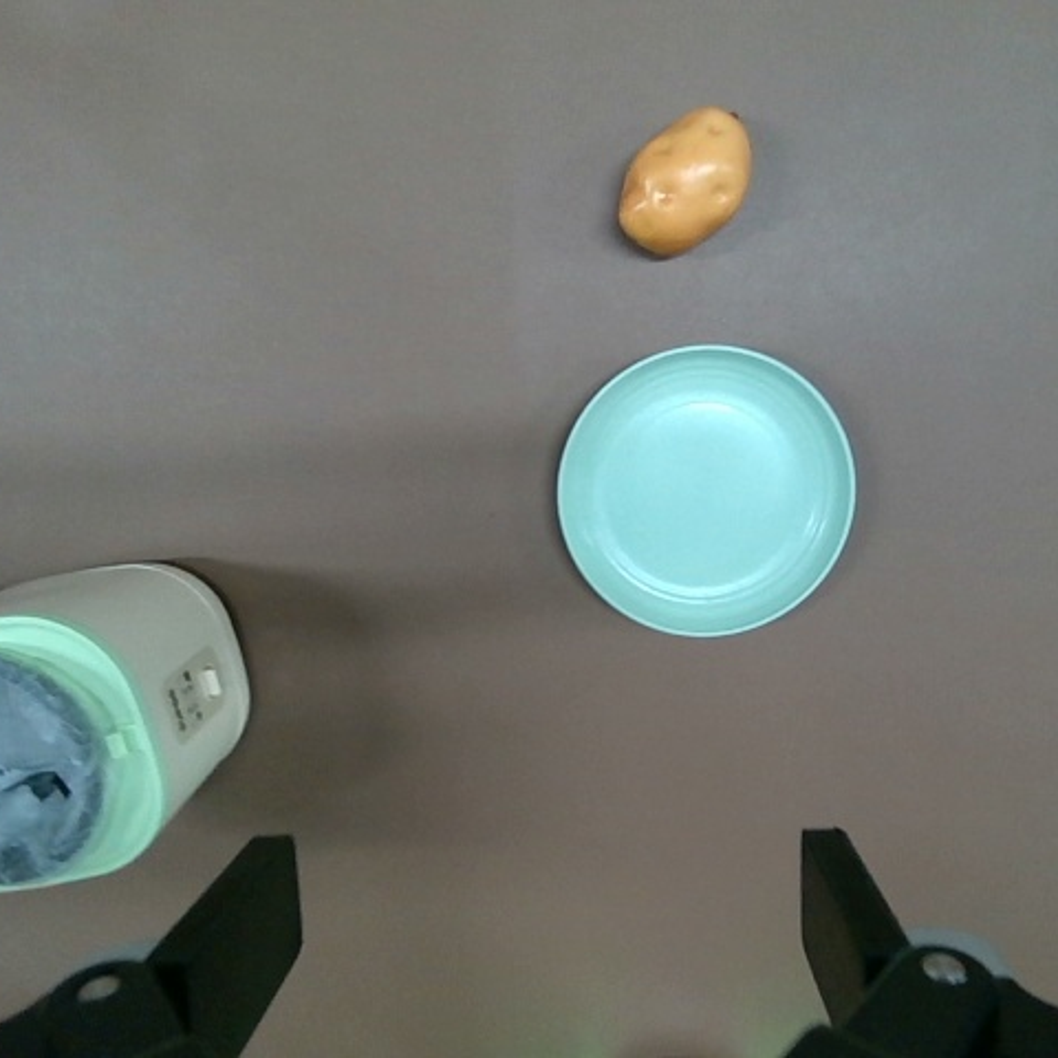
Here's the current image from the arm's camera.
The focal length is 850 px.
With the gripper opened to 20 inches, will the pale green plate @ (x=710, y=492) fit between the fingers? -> Yes.
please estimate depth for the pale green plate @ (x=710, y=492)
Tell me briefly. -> From the lens, the pale green plate @ (x=710, y=492) is about 58.6 centimeters away.
